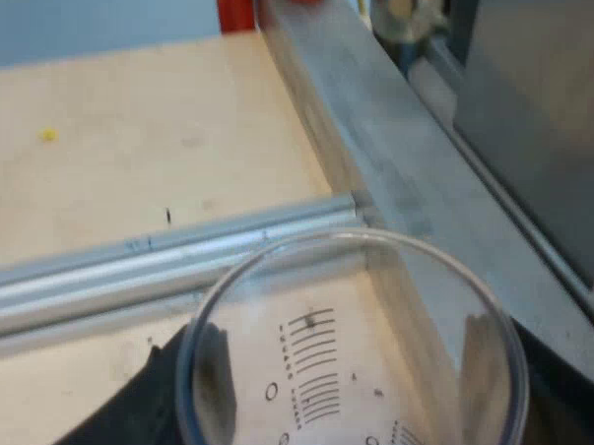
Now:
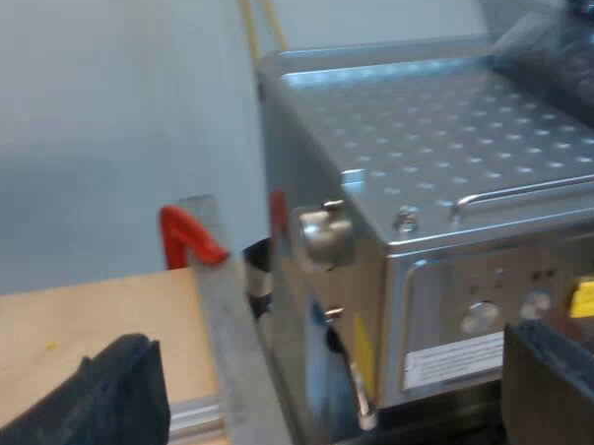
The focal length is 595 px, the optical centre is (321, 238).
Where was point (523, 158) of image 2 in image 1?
out of view
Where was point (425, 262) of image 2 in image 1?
out of view
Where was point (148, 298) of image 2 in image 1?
[200, 72]
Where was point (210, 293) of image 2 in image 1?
[311, 39]
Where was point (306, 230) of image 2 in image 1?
out of view
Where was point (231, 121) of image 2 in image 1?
out of view
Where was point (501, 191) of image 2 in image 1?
out of view
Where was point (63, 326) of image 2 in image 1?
[69, 110]
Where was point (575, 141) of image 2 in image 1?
out of view
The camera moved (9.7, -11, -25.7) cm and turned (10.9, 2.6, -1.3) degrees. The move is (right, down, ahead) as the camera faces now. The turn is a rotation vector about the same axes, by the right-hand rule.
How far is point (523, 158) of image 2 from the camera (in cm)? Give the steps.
Match in image 1: out of view, so can't triangulate
Estimated depth ≈ 30.8 cm
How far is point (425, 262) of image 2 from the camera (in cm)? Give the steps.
Match in image 1: out of view, so can't triangulate
Estimated depth ≈ 25.3 cm
